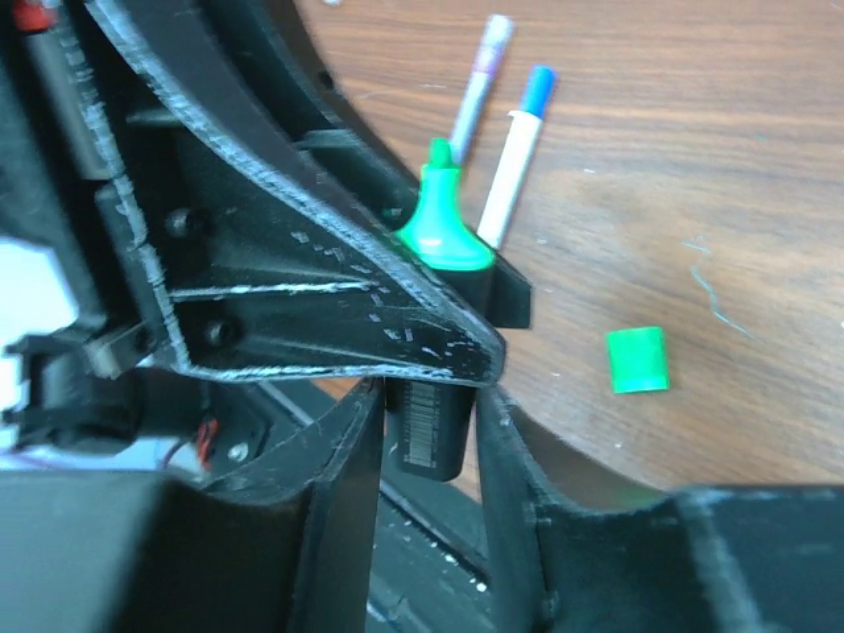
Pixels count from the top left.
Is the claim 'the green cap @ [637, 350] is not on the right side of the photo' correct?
No
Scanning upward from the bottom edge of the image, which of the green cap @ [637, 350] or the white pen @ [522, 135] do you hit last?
The white pen
